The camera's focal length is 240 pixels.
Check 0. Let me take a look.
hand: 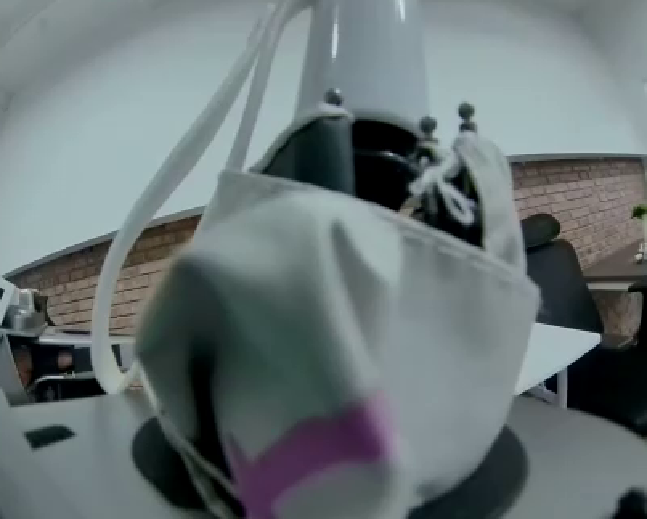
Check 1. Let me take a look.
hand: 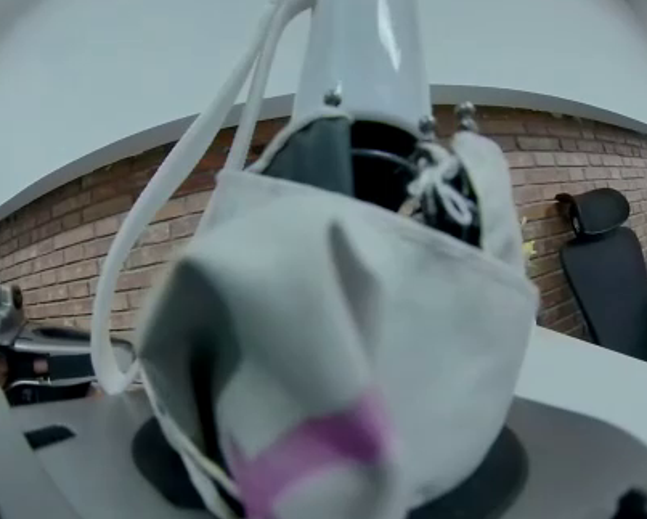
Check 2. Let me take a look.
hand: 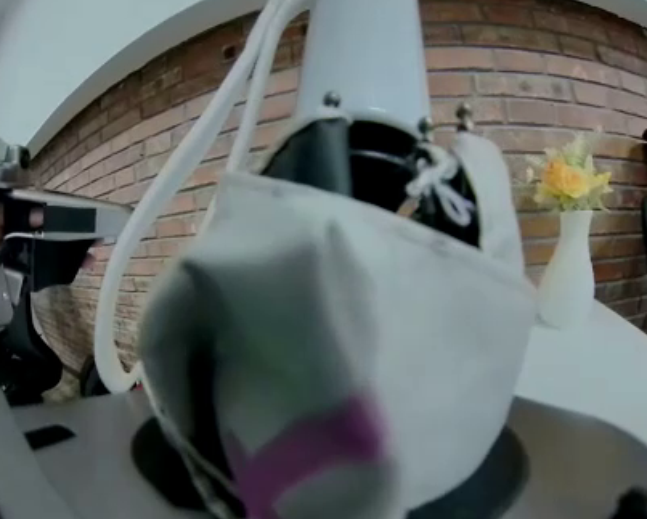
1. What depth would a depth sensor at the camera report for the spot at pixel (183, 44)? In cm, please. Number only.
46.6
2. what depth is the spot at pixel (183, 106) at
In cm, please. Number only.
51.8
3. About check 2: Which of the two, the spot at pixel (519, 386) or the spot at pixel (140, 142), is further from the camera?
spot at pixel (140, 142)
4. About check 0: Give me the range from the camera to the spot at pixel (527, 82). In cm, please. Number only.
97.6
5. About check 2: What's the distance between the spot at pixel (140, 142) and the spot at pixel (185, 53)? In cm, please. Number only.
28.5
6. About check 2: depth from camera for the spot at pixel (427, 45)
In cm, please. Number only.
36.7
